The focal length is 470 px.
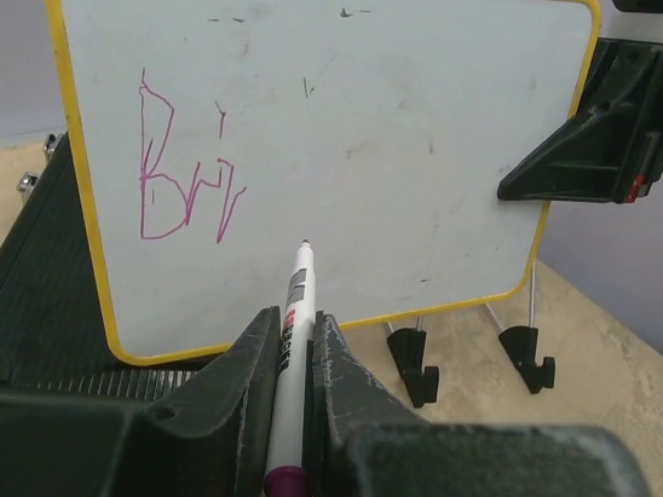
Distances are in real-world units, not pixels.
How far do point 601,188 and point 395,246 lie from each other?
148 mm

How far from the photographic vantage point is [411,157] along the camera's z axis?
0.279 metres

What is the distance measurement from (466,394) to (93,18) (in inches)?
16.15

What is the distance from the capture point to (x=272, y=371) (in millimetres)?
113

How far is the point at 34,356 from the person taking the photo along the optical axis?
0.834ft

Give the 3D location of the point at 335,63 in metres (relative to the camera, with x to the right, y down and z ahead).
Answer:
(0.002, -0.094, 0.239)

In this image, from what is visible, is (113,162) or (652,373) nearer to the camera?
(113,162)

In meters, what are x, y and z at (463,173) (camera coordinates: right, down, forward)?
(0.083, -0.047, 0.298)

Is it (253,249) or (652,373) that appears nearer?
(253,249)

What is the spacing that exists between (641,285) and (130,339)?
2.235ft

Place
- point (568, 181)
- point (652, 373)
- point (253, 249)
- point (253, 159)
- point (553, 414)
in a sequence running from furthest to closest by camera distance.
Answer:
1. point (652, 373)
2. point (553, 414)
3. point (568, 181)
4. point (253, 249)
5. point (253, 159)

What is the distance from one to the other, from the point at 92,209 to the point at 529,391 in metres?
0.441

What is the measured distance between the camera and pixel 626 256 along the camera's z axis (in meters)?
0.662

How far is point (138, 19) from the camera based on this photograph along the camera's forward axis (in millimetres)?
199

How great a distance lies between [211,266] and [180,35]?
0.385 ft

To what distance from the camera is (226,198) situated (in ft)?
0.813

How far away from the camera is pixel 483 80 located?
10.81 inches

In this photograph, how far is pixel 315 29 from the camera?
22.8 centimetres

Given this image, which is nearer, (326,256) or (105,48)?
(105,48)

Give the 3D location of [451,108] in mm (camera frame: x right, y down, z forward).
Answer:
(70, -82, 275)

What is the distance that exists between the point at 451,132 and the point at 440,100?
21 millimetres

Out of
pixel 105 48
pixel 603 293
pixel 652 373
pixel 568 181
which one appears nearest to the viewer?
pixel 105 48

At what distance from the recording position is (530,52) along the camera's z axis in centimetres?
27.8
